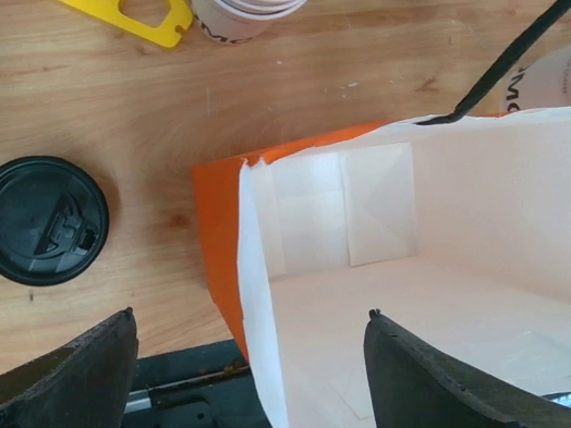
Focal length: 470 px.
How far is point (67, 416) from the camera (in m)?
0.091
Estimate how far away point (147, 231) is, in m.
0.406
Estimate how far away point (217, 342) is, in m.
0.445
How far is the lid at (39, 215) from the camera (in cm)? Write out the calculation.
Physical size ≈ 9.3 cm
Opposite edges: (39, 157), (39, 285)
Size in the image = 285 - 157 = 128 px
Depth = focal length * physical size / size in the image = 470 * 9.3 / 128 = 34.1 cm
